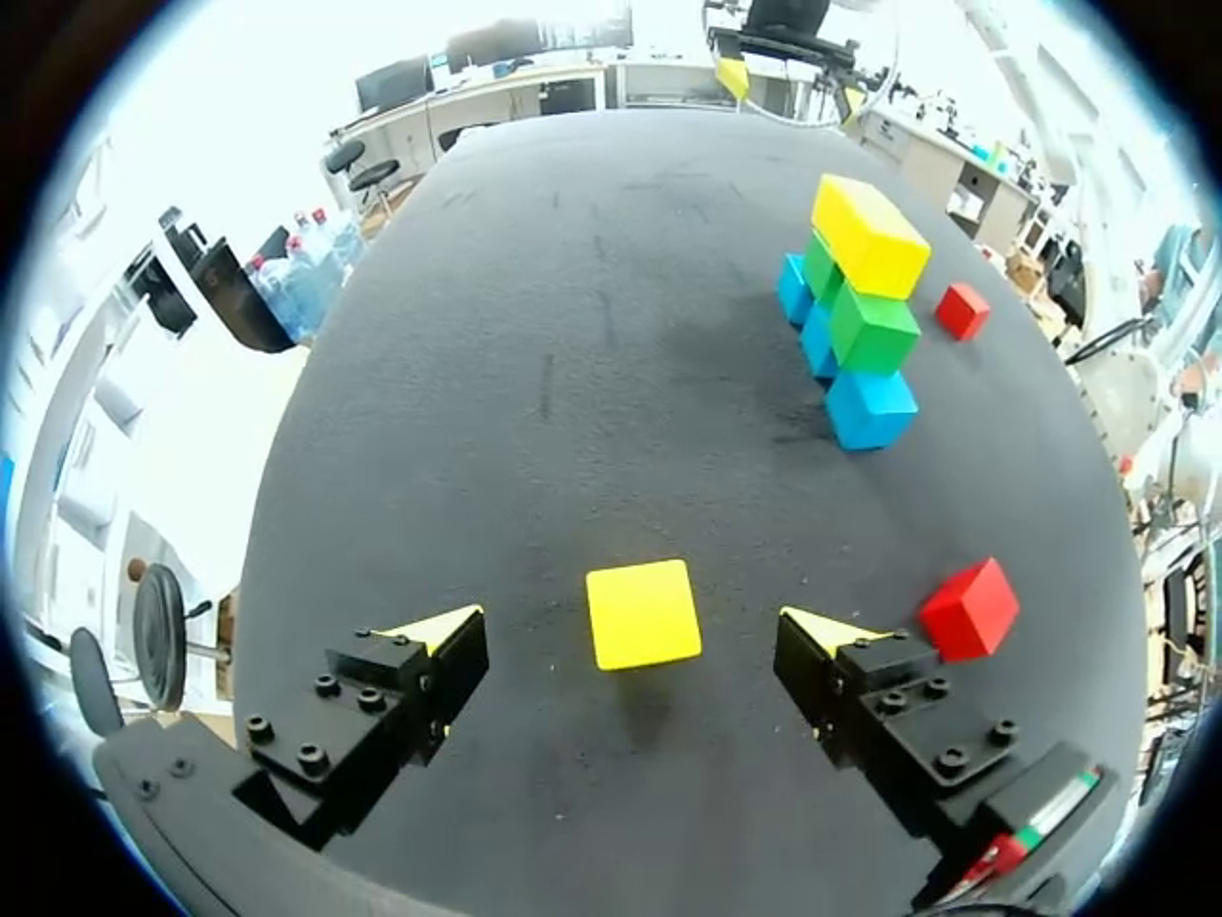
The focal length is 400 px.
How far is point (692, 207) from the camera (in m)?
0.279
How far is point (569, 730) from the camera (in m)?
0.119
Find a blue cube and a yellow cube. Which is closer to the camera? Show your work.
Blue cube: pixel (871, 409), depth ≈ 14.6 cm
Yellow cube: pixel (642, 606), depth ≈ 11.3 cm
Depths: 11.3 < 14.6
Answer: yellow cube
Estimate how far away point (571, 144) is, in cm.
38.1
